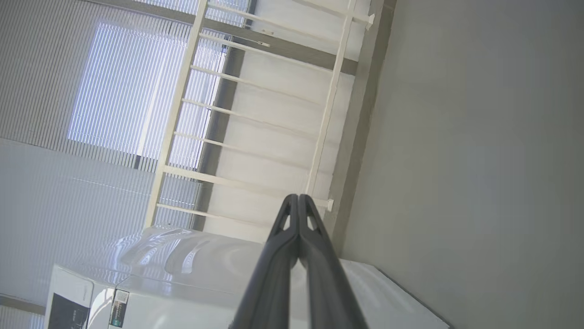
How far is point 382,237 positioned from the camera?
0.820m

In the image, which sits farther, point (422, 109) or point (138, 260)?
point (422, 109)

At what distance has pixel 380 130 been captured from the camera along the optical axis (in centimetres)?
103.9

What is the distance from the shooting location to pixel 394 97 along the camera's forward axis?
0.981 metres

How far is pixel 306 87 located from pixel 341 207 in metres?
0.679

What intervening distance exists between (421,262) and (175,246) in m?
0.649

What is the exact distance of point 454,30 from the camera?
0.687 metres

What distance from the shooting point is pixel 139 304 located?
34.3cm

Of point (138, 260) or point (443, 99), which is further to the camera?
point (443, 99)

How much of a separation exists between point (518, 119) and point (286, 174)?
94.9 cm

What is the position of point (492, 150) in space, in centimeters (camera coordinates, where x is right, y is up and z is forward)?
(44.5, 3.5, 48.1)

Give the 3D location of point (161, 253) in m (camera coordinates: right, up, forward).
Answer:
(-0.292, -0.198, 0.500)

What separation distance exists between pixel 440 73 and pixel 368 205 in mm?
565

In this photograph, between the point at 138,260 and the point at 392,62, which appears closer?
the point at 138,260

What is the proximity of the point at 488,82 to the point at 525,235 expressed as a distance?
363 millimetres

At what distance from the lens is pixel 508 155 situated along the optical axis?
443mm

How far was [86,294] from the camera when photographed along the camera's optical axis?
1.099 feet

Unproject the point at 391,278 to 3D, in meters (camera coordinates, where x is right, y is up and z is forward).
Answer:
(0.322, -0.361, 0.713)

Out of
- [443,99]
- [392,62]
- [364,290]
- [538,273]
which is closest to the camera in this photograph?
[538,273]

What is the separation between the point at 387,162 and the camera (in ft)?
3.001

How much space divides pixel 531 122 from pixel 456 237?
285 millimetres

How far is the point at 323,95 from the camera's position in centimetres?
126.8

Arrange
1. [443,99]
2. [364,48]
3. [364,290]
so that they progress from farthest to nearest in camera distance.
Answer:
[364,48]
[443,99]
[364,290]
